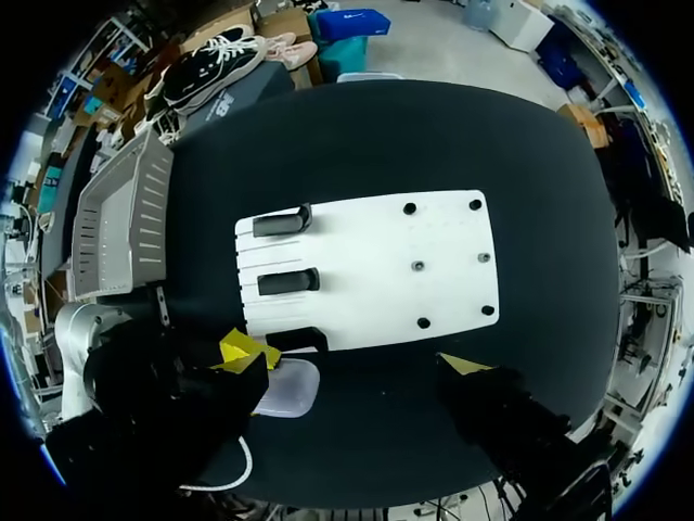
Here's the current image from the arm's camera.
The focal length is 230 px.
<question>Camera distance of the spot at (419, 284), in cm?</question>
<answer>It's 23.5 cm away.</answer>
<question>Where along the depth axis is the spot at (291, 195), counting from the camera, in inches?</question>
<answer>Roughly 9.8 in from the viewpoint.</answer>
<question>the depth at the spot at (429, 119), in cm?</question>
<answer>It's about 23.8 cm away.</answer>
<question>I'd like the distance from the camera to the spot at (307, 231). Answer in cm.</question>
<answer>24.1 cm, roughly.</answer>
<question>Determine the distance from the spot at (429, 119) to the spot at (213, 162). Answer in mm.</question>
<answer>Estimated: 304 mm.</answer>
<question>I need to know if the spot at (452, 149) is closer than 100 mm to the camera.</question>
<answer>no</answer>
